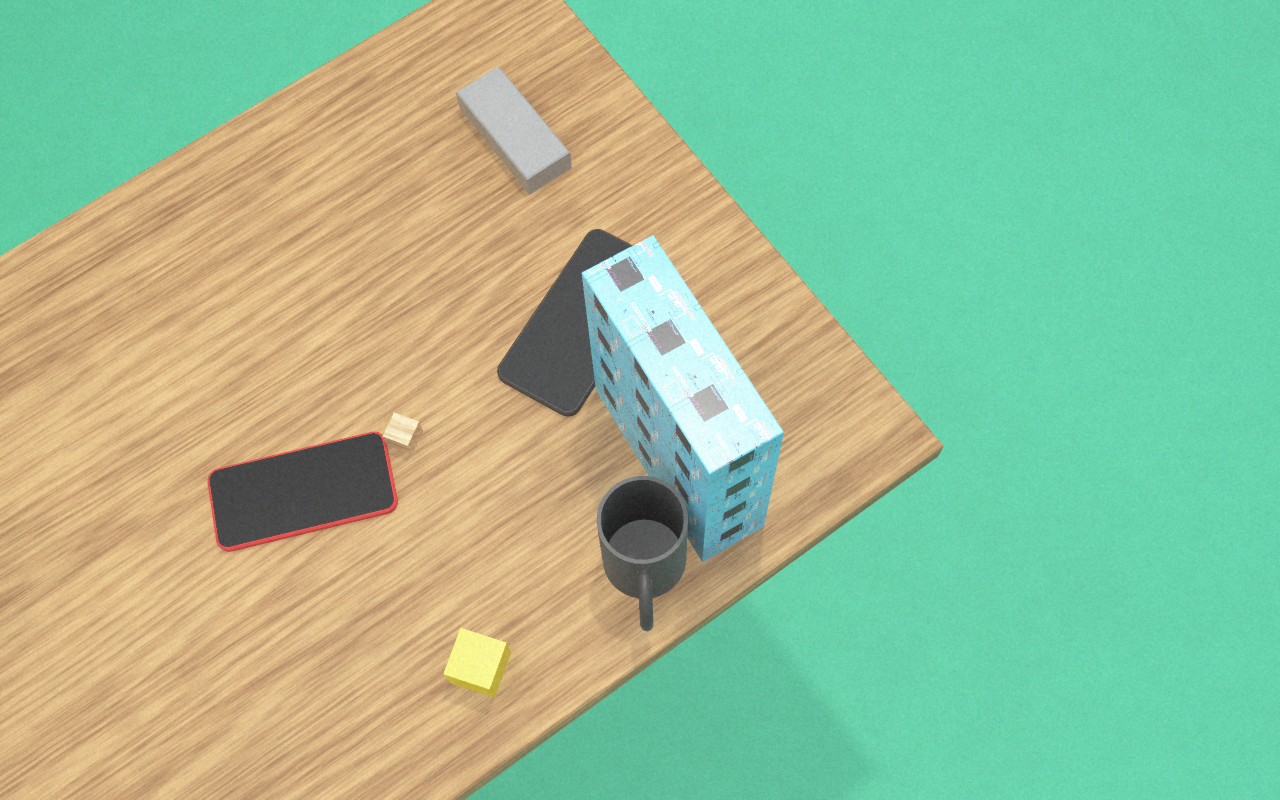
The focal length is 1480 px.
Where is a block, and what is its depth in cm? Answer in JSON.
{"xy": [514, 130], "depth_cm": 126.4}
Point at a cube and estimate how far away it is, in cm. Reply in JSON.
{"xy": [477, 662], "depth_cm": 108.9}
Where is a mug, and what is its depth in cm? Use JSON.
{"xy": [643, 534], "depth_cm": 115.6}
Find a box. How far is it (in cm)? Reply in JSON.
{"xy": [680, 395], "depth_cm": 96.9}
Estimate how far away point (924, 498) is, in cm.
190.3
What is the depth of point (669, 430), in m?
1.000
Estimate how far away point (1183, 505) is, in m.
1.894
